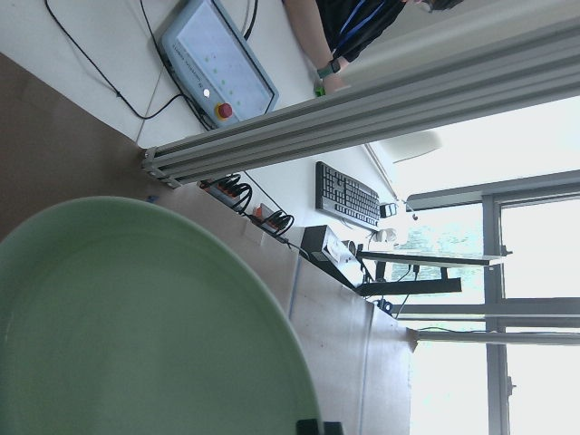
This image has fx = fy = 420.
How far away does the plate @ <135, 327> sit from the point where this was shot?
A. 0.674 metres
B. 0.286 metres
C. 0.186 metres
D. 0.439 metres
C.
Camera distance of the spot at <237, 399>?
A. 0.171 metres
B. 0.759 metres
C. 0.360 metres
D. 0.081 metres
A.
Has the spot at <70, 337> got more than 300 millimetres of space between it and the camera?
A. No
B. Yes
A.
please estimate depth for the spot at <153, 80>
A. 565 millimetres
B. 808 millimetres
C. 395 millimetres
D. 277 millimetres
B.
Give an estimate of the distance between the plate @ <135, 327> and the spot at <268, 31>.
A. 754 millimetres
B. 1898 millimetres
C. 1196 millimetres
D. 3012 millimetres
C.
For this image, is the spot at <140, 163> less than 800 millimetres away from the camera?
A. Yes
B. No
A.
